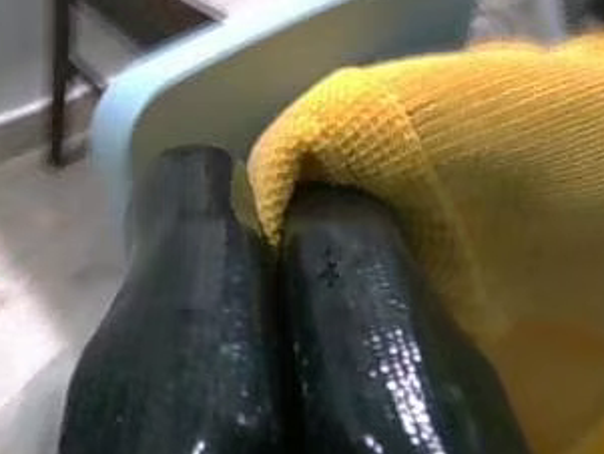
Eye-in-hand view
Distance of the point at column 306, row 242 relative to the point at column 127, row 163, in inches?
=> Around 14.6 in.
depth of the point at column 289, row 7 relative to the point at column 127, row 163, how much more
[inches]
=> 3.2 in.
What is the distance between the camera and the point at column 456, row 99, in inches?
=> Its depth is about 3.5 in.
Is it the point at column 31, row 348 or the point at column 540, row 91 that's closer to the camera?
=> The point at column 540, row 91 is nearer the lens.
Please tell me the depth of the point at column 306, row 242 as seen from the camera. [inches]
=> I'd estimate 2.9 in.
